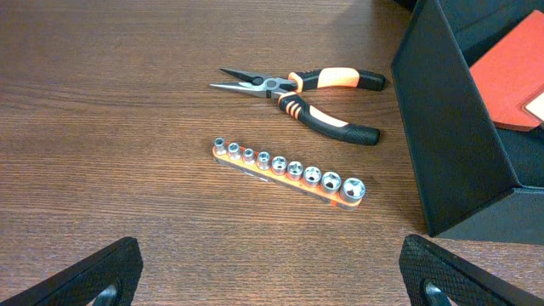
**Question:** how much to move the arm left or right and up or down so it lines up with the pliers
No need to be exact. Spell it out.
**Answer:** left by six millimetres, up by fourteen millimetres

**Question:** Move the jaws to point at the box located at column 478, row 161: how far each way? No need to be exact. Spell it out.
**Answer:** right by one hundred seven millimetres, up by six millimetres

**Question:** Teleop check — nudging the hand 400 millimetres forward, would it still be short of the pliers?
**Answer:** no

